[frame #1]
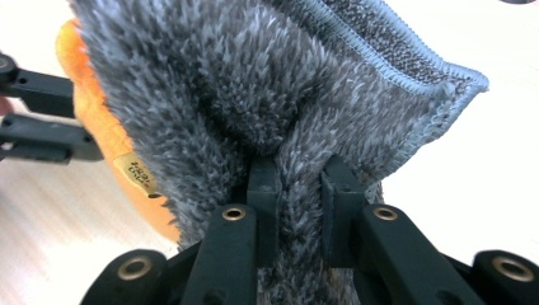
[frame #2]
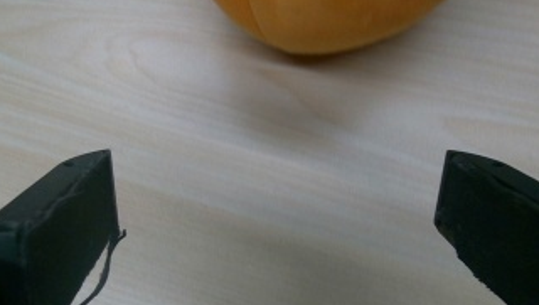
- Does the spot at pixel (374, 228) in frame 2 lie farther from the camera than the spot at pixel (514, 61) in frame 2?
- No.
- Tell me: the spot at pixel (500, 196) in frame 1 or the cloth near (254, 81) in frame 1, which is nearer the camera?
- The cloth near (254, 81) in frame 1.
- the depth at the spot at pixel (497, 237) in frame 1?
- 175 millimetres.
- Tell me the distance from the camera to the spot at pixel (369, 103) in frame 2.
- 171 millimetres.
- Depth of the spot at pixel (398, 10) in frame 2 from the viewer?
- 135 millimetres.
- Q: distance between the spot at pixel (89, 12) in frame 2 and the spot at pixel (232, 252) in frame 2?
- 153 millimetres.
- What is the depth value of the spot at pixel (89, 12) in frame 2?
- 195 millimetres.
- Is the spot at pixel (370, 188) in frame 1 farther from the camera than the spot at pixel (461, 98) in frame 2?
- No.
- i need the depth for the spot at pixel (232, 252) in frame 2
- 149 millimetres.
